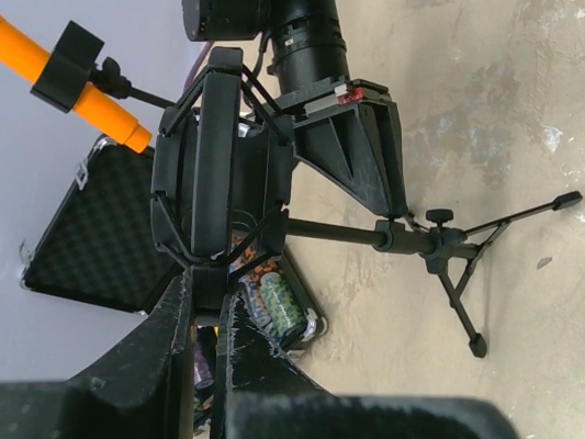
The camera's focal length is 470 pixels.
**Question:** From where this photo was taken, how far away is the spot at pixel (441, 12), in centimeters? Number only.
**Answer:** 53.3

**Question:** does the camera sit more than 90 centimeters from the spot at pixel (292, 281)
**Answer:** no

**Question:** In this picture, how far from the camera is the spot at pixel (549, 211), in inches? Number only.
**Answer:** 17.4

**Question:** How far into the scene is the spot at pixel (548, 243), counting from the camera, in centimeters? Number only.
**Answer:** 43.7

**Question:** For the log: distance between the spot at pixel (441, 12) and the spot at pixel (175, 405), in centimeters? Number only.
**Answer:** 55.7

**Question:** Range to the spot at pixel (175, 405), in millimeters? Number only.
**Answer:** 73

